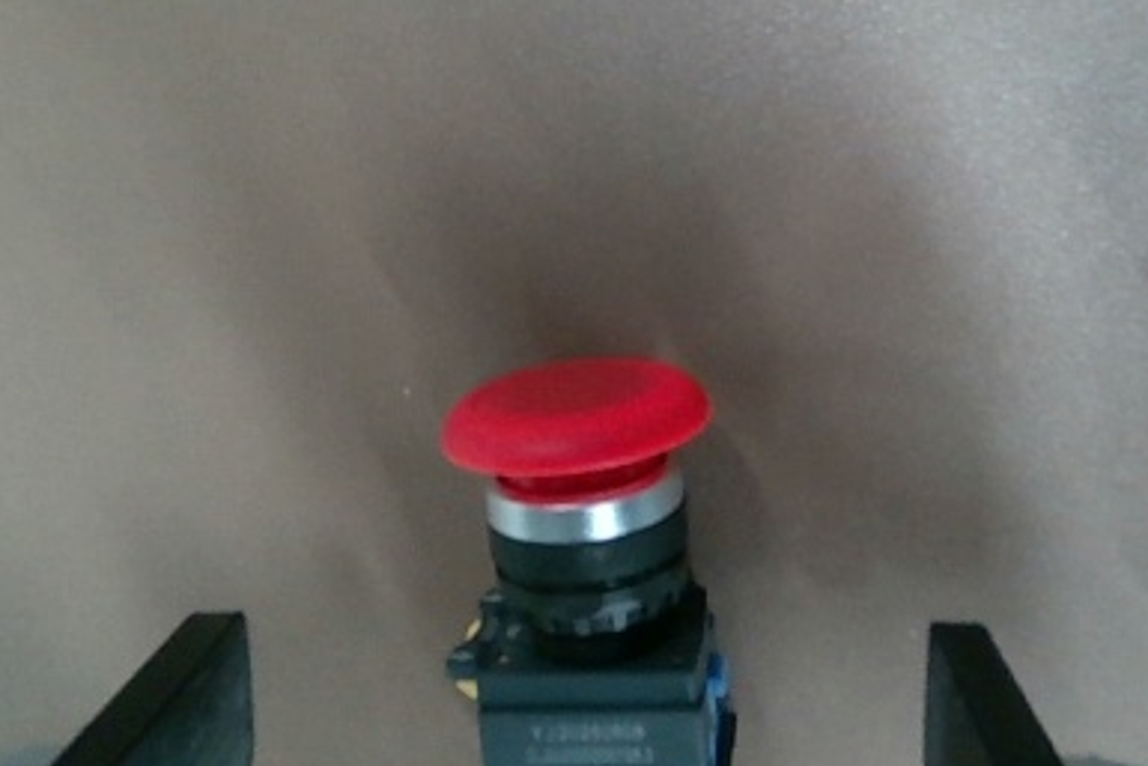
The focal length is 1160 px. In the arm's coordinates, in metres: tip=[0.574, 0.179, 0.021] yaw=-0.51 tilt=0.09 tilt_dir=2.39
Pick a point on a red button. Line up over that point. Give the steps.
Red button: pixel (579, 627)
Going straight down, the gripper lands at: (599, 651)
Offset right in the image: about -0.002 m
Offset up in the image: about 0.005 m
Image right, in the arm's axes = (cos(yaw), sin(yaw)) = (cos(-0.51), sin(-0.51)) = (0.873, -0.488)
Image up, in the arm's axes = (-sin(yaw), cos(yaw)) = (0.488, 0.873)
Move = offset right * image right + offset up * image up = -0.002 * (0.873, -0.488) + 0.005 * (0.488, 0.873) = (0.001, 0.005) m
New position = tip + move = (0.574, 0.179) + (0.001, 0.005) = (0.575, 0.184) m
Length of the move = sqrt(0.001^2 + 0.005^2) = 0.005 m
Lined up already (within 0.02 m)? 0.005 < 0.02, so yes
